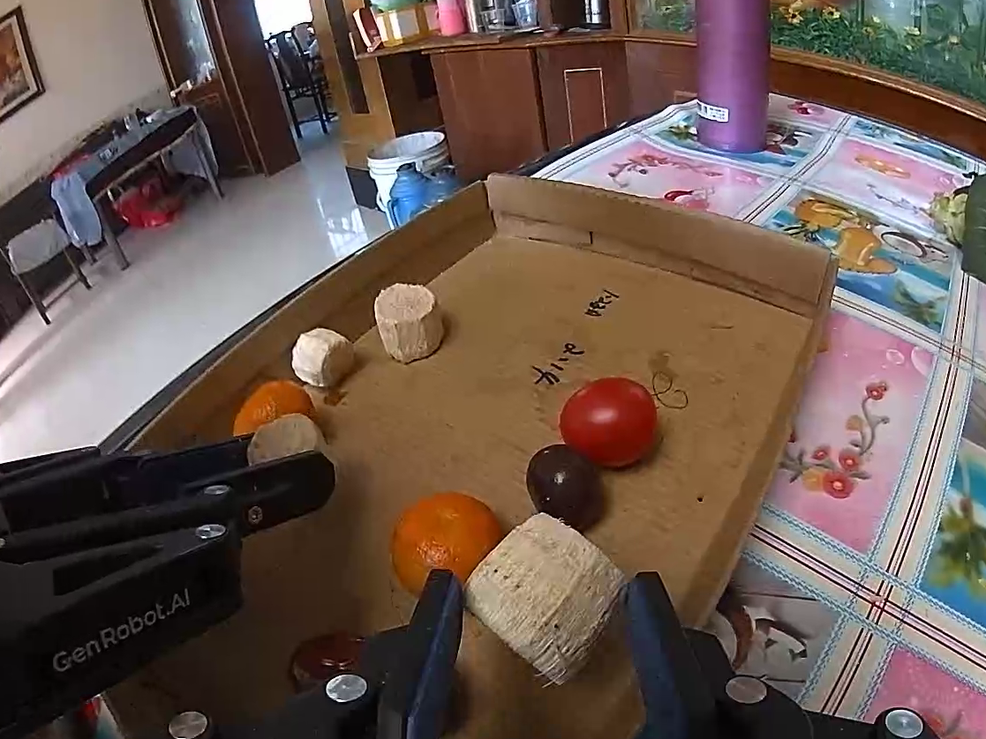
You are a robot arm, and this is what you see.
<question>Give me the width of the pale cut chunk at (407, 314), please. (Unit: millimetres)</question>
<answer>Something like 29 mm.</answer>
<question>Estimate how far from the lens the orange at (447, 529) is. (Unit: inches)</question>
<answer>Approximately 5.8 in.</answer>
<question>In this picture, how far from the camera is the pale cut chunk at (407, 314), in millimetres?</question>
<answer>227 mm, roughly.</answer>
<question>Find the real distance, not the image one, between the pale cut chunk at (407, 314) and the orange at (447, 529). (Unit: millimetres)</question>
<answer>Close to 118 mm.</answer>
